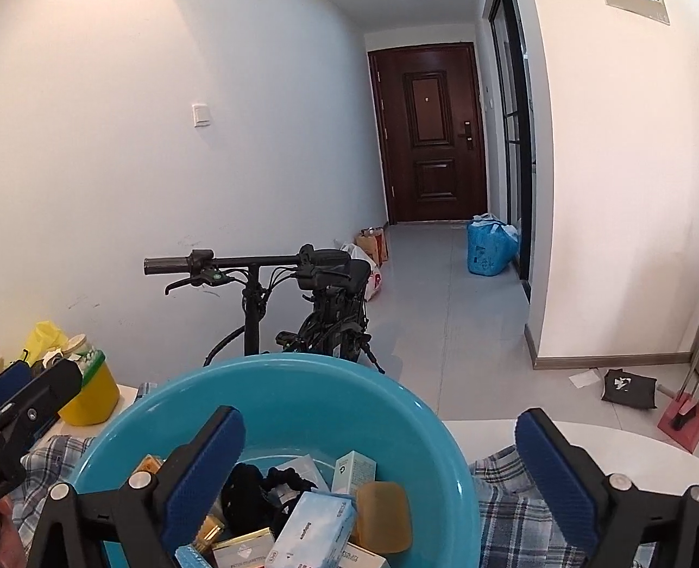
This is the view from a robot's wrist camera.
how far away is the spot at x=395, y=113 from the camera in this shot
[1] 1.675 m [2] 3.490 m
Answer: [2] 3.490 m
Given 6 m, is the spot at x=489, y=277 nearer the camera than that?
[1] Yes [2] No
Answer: [1] Yes
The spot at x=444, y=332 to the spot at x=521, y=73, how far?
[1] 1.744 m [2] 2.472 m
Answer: [1] 1.744 m
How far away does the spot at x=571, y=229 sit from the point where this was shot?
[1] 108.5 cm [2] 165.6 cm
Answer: [1] 108.5 cm
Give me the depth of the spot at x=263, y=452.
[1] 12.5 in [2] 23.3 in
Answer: [1] 12.5 in
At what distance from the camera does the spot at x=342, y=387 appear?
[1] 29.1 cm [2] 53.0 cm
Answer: [1] 29.1 cm
